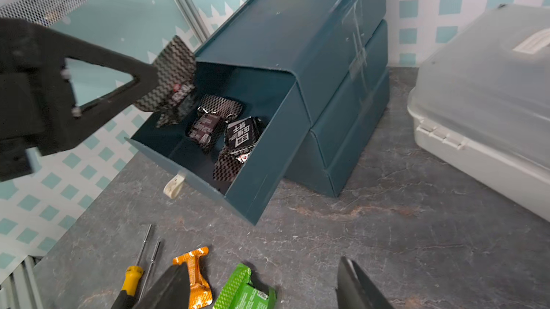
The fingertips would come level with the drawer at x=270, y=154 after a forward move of 5.2 in.
